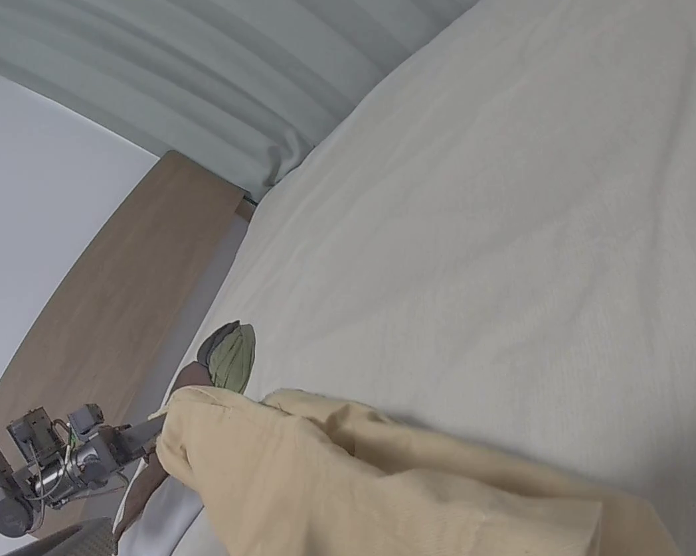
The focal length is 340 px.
Camera-wise, the spot at pixel (437, 73) or the spot at pixel (586, 363), which is closer?
=> spot at pixel (586, 363)
What's the range from the camera to the spot at pixel (30, 396)? Measure in centimetres. Roughly is fine. Number only.
=> 67
Where along the depth axis is the spot at pixel (285, 169), counting from the camera? Measure in centimetres. Roughly is fine. Number only.
=> 139
Please estimate how far the spot at pixel (119, 366) lies from the spot at pixel (437, 73). Measure in centimetres. Roughly is fine. Number only.
=> 113
